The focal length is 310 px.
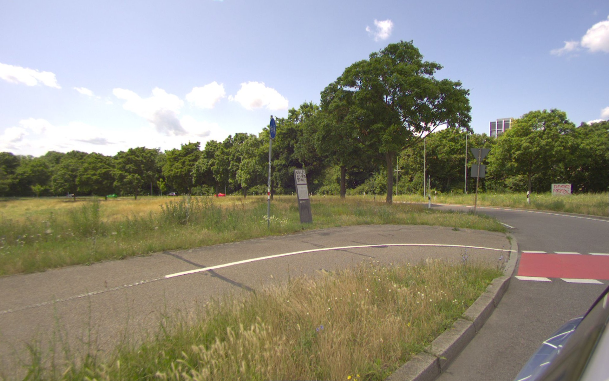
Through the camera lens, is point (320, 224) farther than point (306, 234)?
Yes

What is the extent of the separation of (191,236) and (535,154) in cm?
5413

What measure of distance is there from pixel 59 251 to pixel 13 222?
2.76m

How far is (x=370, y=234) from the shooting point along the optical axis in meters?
9.38

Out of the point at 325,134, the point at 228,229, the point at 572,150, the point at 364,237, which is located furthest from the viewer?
the point at 572,150

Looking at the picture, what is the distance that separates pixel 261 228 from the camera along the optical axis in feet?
29.6

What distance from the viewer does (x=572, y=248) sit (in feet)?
26.9

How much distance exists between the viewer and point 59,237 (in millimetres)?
6624

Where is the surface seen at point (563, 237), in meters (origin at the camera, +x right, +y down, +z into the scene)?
(8.35, 1.55, 10.00)

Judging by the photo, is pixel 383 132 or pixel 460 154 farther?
pixel 460 154

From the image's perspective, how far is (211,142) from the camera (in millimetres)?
71994

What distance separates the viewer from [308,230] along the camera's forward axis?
990cm

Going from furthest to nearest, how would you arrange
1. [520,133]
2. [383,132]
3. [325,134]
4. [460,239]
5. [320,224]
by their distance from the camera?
[520,133]
[325,134]
[383,132]
[320,224]
[460,239]

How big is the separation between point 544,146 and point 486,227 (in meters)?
43.6

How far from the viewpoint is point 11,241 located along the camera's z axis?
234 inches

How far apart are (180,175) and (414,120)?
63787 millimetres

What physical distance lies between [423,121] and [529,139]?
3258 centimetres

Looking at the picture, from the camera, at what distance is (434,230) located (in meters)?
10.8

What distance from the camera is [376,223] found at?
1216 cm

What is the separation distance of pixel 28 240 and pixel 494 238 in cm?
1230

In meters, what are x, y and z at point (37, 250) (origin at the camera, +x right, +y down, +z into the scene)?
(-4.83, 1.13, 5.78)

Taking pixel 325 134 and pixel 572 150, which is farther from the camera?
pixel 572 150

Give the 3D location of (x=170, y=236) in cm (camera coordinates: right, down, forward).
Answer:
(-305, 111, 741)
